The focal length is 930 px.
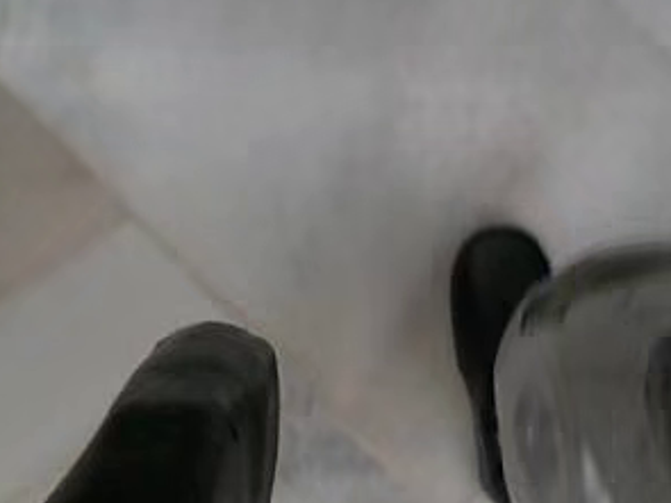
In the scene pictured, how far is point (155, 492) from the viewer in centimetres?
6.5

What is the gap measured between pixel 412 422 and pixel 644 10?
312 millimetres

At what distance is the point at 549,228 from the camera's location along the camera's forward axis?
61.0 cm

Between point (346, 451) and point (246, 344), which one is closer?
point (246, 344)

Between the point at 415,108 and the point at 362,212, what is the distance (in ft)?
0.251

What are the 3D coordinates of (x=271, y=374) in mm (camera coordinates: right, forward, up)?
(-6, 94, -13)

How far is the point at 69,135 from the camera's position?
62.5 centimetres

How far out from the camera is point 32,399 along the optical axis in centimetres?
64.5

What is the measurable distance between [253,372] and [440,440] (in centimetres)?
55.9

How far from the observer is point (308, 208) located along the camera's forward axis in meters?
0.620

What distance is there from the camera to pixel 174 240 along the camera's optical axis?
628mm

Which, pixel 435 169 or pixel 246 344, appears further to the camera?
pixel 435 169

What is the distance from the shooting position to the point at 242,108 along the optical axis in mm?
616

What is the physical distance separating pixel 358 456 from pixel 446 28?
0.292 m

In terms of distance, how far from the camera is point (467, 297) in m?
0.593

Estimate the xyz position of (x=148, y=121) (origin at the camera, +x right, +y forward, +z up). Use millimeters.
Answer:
(-121, 621, 84)

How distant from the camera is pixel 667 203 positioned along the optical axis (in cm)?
60.4

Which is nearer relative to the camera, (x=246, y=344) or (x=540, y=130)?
(x=246, y=344)

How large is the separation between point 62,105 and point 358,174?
19.8 centimetres

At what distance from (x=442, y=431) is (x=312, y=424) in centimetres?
8.9

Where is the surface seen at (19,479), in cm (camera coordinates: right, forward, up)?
(-21.9, 65.1, -15.9)
